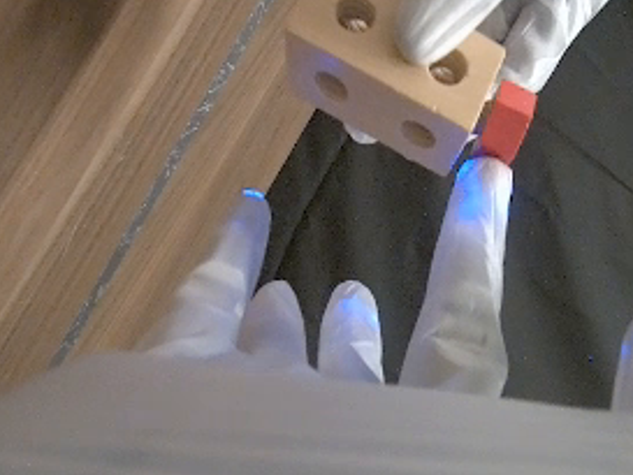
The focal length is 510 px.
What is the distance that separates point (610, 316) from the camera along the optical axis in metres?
0.633

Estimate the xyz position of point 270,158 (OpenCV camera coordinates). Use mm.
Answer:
(-48, -81, 635)

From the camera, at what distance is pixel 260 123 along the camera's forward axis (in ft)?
1.822

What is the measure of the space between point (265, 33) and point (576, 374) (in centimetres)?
52.6

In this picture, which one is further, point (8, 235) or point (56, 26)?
point (8, 235)

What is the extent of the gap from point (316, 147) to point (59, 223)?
0.392 m

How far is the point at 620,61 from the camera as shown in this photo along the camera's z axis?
679 millimetres

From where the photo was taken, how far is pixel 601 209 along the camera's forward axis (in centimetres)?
65.3

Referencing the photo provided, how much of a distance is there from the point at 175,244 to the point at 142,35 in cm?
22.0

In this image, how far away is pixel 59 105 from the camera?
300 mm

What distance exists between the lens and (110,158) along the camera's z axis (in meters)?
0.360

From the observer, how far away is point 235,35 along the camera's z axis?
42.2cm

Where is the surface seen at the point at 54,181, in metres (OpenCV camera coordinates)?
(-0.143, -0.026, 0.325)

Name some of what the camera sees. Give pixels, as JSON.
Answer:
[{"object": "block", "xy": [383, 70]}]

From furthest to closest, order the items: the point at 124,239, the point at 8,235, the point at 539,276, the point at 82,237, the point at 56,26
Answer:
1. the point at 539,276
2. the point at 124,239
3. the point at 82,237
4. the point at 8,235
5. the point at 56,26

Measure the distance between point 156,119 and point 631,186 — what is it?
60.0 cm

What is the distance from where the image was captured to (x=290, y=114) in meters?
0.617

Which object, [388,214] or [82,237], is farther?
[388,214]
